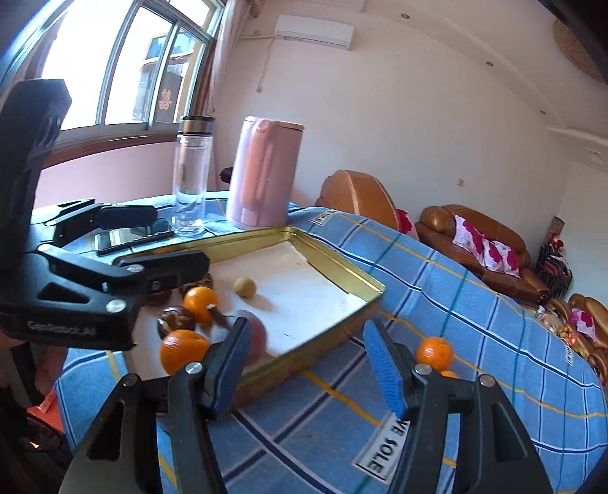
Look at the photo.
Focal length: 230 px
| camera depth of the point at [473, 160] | 212.3 centimeters. |
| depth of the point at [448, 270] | 36.8 centimeters. |
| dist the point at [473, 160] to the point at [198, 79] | 313.4 centimeters. |
